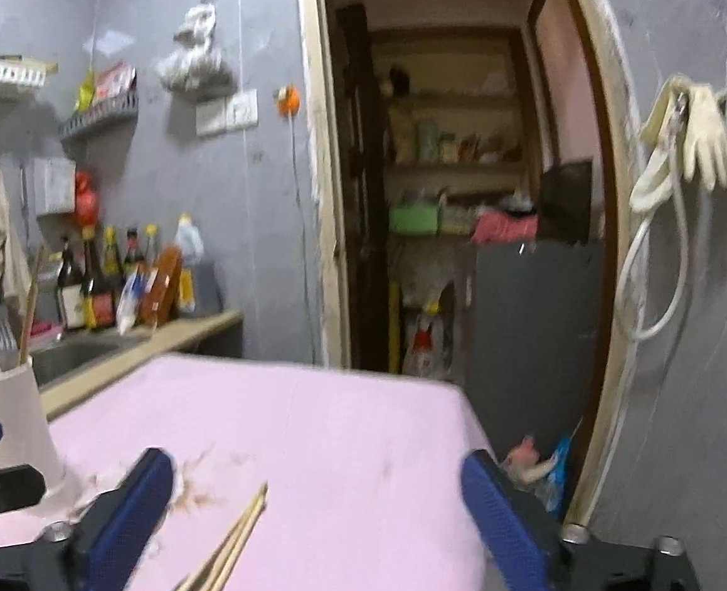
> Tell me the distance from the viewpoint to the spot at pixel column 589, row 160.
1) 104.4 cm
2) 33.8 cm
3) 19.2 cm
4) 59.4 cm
1) 104.4 cm
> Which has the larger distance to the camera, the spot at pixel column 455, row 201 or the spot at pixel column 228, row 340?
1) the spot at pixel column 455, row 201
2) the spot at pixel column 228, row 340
1) the spot at pixel column 455, row 201
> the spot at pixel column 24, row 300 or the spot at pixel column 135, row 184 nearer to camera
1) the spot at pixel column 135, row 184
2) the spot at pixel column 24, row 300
2) the spot at pixel column 24, row 300
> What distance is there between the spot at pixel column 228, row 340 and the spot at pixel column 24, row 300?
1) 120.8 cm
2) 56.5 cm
2) 56.5 cm
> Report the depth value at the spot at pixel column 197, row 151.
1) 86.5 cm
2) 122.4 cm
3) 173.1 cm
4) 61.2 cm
1) 86.5 cm
